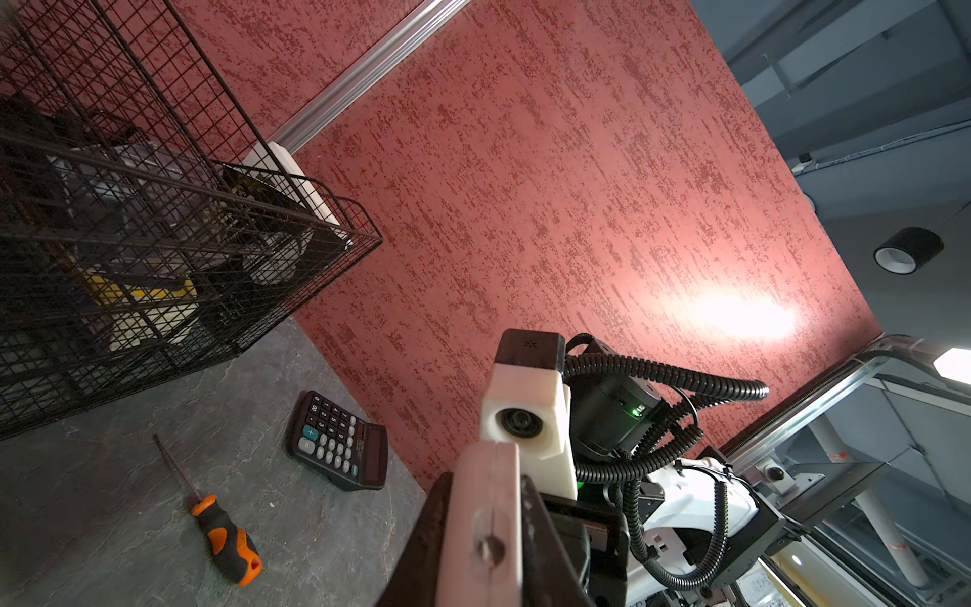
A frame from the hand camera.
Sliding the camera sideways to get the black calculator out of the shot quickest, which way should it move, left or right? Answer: right
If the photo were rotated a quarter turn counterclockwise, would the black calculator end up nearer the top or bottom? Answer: bottom
